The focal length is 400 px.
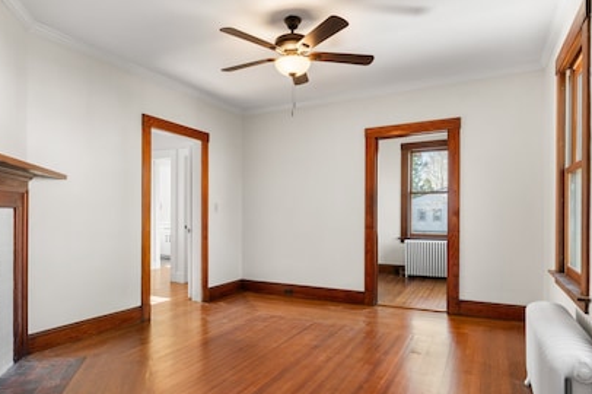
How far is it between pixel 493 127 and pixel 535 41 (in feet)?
3.16

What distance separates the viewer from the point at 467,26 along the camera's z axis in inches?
133

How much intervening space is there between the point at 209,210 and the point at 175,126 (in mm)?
1184

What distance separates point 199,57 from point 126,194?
5.09 feet

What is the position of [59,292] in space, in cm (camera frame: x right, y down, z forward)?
(-206, 83, 332)

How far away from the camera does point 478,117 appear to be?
450 centimetres

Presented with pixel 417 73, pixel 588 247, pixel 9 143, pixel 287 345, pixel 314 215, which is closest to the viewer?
pixel 588 247

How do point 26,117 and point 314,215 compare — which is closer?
point 26,117

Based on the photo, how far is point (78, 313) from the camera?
3.47 metres

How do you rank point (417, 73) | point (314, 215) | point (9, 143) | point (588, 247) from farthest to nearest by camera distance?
point (314, 215) → point (417, 73) → point (9, 143) → point (588, 247)

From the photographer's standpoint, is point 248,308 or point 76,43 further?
point 248,308

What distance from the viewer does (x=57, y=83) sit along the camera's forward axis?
340 centimetres

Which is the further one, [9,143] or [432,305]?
[432,305]

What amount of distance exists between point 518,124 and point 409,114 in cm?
116

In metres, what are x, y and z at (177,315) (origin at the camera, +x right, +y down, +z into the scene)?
(-1.35, 1.36, 4.38)

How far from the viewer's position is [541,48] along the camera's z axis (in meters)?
3.88

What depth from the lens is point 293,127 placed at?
5592mm

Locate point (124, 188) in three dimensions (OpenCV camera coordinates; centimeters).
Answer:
(-175, -7, 397)

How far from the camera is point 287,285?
5.53 metres

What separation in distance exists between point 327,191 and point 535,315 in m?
3.24

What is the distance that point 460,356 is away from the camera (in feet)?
10.4

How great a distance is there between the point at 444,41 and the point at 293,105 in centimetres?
210

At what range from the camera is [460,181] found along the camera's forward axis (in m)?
4.54
